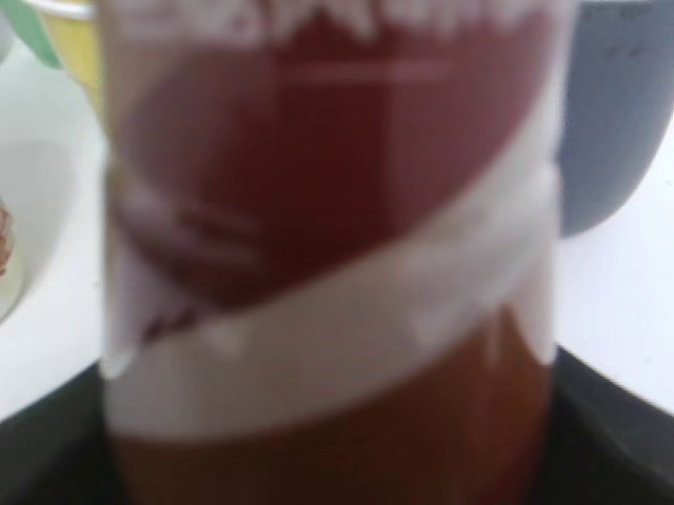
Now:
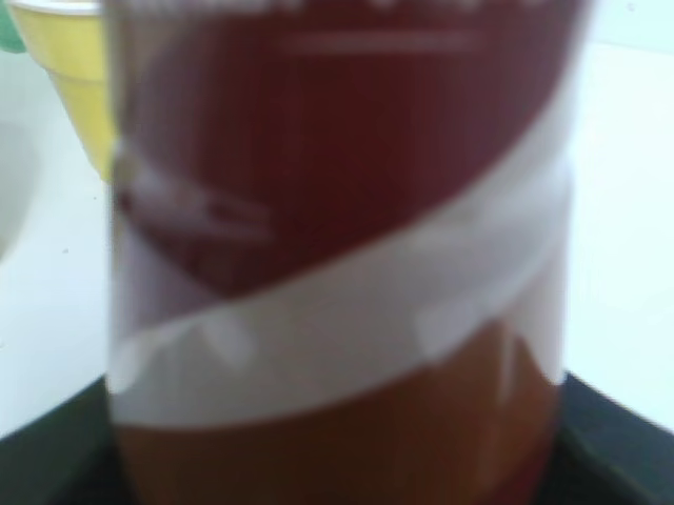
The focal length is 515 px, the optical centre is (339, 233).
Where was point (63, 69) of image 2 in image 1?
[95, 85]
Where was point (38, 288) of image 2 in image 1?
[64, 324]
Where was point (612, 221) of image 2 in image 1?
out of view
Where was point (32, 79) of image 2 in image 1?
[72, 96]
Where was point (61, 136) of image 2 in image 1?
[98, 155]
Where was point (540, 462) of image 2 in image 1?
on the gripper
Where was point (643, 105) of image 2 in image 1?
out of view
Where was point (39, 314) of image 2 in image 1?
[63, 354]
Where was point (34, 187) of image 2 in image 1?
[67, 211]
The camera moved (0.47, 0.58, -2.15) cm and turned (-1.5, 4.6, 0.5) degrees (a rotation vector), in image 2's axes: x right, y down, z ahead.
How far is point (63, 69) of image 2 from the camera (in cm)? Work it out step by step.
Same point in image 1: (95, 85)
Lens distortion: small
Corrected for the turn = (95, 85) rotated by (1.5, -4.6, -0.5) degrees = (39, 66)
Shift in x = 39 − 63 = -24 px
Pixels from centre = 39 − 339 = -300 px
Depth = (focal length × move right − pixels from centre × move ahead) ÷ shift = (515 × 0.47 − (-300) × (-2.15)) ÷ (-24) = (242.05 − 645) ÷ (-24) = -402.95 ÷ (-24) = 16.8 cm
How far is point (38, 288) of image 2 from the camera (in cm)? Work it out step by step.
Same point in image 1: (64, 324)
Lens distortion: small
Corrected for the turn = (64, 324) rotated by (1.5, -4.6, -0.5) degrees = (11, 317)
Shift in y = 317 − 288 = 29 px
Pixels from centre = 317 − 233 = 84 px
Depth = (focal length × move down − pixels from centre × move ahead) ÷ shift = (515 × 0.58 − 84 × (-2.15)) ÷ 29 = (298.7 − (-180.6)) ÷ 29 = 479.3 ÷ 29 = 16.5 cm
